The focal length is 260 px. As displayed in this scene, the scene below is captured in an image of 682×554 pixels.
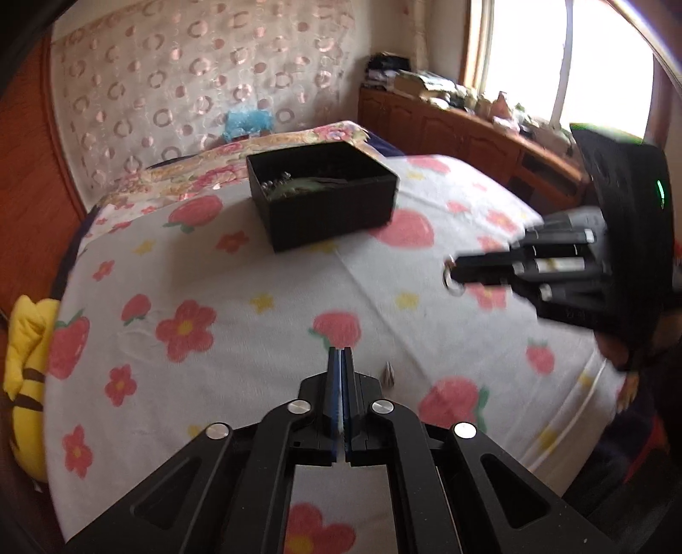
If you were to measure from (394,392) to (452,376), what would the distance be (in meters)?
0.044

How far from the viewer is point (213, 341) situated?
17.2 cm

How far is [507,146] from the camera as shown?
39.21 inches

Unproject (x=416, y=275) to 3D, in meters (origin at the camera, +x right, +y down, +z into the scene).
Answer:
(0.067, -0.013, 0.224)

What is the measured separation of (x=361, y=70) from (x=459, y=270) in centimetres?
237.4

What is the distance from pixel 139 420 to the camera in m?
0.124

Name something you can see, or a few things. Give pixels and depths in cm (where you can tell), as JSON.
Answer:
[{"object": "cluttered wooden cabinet", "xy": [469, 124], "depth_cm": 113.0}, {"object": "yellow plush toy", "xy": [26, 375]}]

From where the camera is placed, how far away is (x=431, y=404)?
149 mm

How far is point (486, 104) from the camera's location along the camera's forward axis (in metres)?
1.181

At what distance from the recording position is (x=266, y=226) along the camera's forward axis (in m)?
0.234

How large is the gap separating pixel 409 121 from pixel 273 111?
3.399 ft

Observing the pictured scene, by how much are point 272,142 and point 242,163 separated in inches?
9.27

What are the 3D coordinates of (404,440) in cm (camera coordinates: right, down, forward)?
(1.7, 4.0, 6.0)

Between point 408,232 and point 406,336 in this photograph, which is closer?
point 406,336

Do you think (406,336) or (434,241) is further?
(434,241)

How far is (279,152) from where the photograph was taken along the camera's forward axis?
0.277 m

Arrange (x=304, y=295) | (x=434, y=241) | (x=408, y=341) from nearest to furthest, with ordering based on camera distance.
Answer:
(x=408, y=341) < (x=304, y=295) < (x=434, y=241)

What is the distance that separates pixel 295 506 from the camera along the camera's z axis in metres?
0.106
